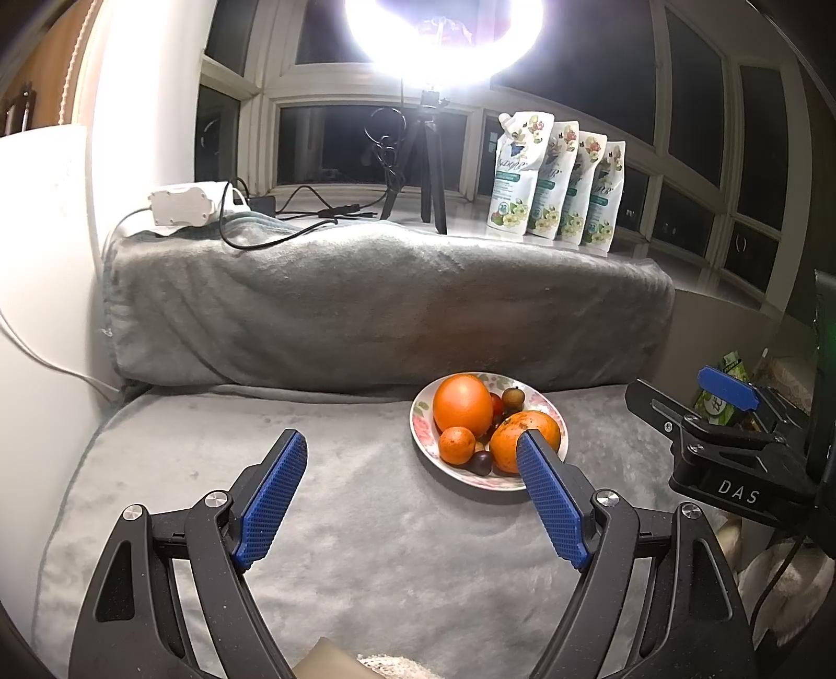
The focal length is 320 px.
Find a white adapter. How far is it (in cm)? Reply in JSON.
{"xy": [182, 207], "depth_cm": 28.7}
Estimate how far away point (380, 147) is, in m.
0.35
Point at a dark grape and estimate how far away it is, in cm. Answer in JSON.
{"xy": [481, 463], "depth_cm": 28.7}
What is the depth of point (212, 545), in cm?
5.6
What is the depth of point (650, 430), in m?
0.36
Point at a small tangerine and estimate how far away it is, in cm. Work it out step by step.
Location: (456, 445)
Endpoints: (447, 464), (464, 427)
Size in the image = √((464 - 447)² + (464 - 427)²) = 41 px
Actual size ≈ 3.8 cm
Distance = focal length · actual size / size in the image = 320 · 3.8 / 41 = 29.7 cm
